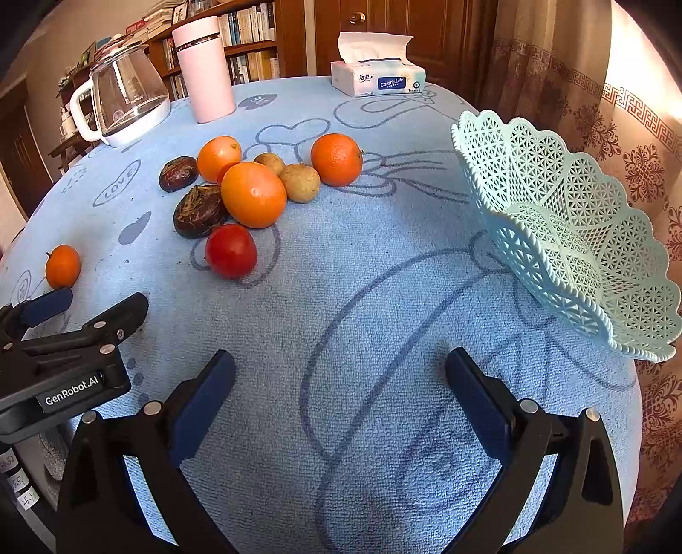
Which is closer: point (284, 380), the tissue pack at (377, 79)?
point (284, 380)
Could you estimate how far the red tomato at (231, 251) is from the camera?
The depth is 12.1 cm.
What's the camera's distance to point (254, 444)?
Its depth is about 8.7 cm.
In this picture, how far from the camera is point (521, 277)?
About 10.1 cm.
Distance of point (282, 159) from the lens?
Close to 20.4 cm.
Nearer to camera: the blue cloth at (362, 264), or point (297, 151)?
It's the blue cloth at (362, 264).
